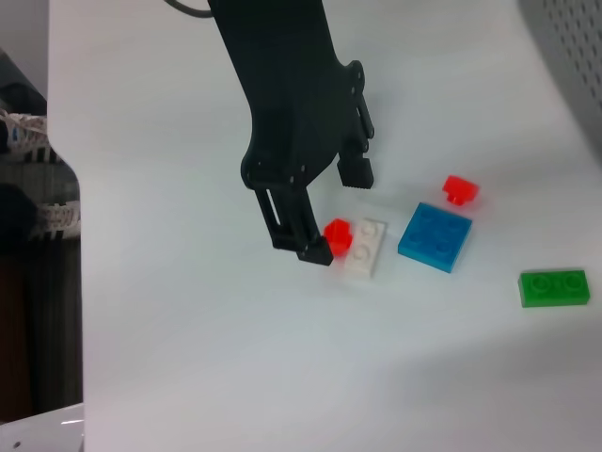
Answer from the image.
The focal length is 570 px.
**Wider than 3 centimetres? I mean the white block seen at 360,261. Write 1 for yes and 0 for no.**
0

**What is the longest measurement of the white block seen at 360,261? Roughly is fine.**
It's 3 centimetres long.

